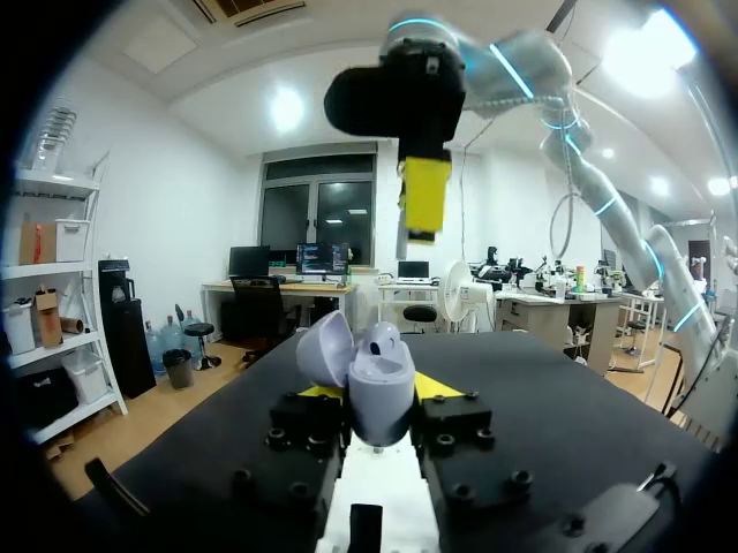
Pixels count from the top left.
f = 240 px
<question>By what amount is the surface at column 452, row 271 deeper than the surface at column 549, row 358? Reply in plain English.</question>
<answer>Estimated 0.82 m.</answer>
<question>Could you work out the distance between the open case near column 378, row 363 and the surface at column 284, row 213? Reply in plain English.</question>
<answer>3.45 m</answer>
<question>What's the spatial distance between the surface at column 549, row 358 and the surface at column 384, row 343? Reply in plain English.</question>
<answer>It's about 0.51 m.</answer>
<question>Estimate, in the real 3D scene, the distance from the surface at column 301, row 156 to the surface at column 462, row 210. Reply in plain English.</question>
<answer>I get 2.27 m.</answer>
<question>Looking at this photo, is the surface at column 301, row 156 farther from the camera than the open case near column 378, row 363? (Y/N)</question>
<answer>Y</answer>
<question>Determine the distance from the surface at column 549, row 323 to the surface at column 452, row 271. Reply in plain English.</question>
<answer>Estimated: 0.81 m.</answer>
